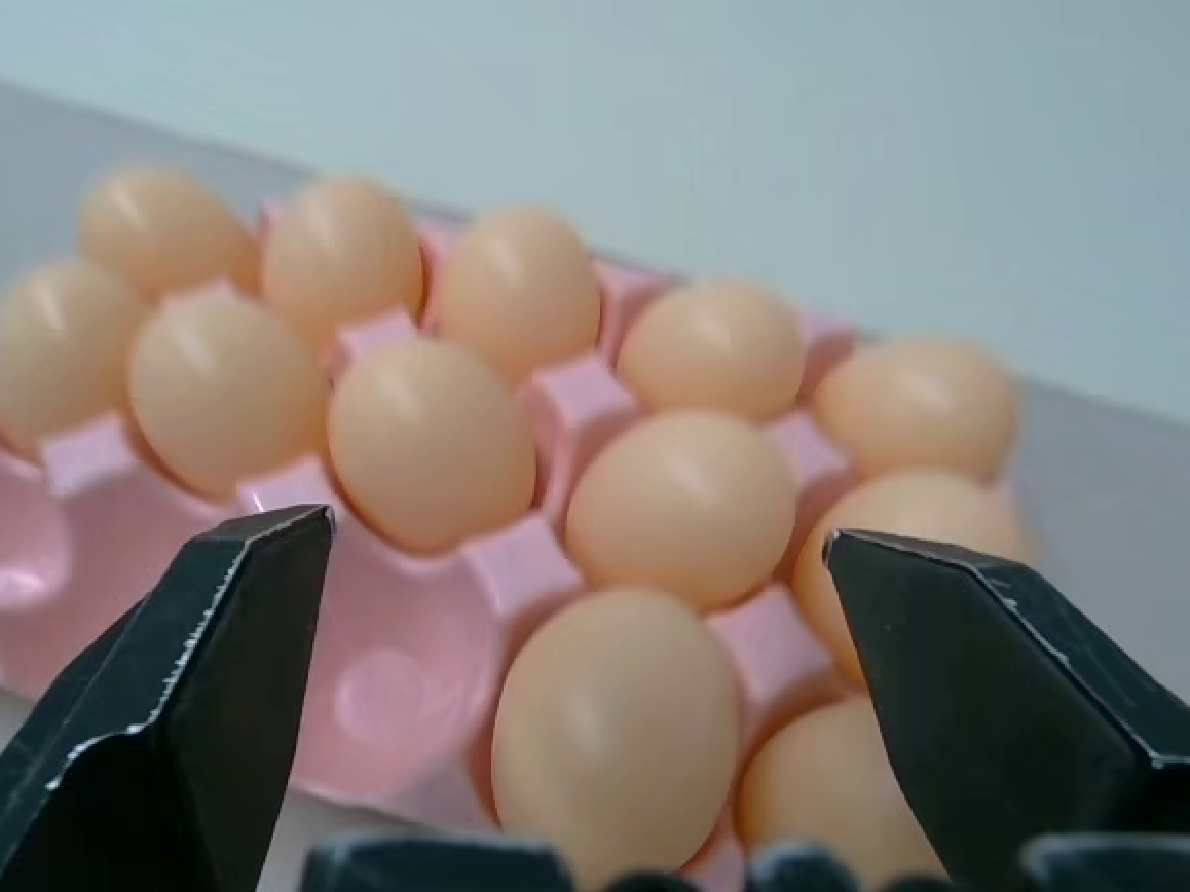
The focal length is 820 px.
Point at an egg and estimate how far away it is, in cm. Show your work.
Position in the image: (617, 714)
Edges: (494, 740), (738, 740)
Span in the image = 738 - 494 = 244 px
Real span ≈ 3.7 cm
Distance = focal length * real span / span in the image = 820 * 3.7 / 244 = 12.4 cm
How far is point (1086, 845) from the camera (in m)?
0.051
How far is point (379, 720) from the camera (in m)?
0.148
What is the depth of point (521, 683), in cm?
12.8
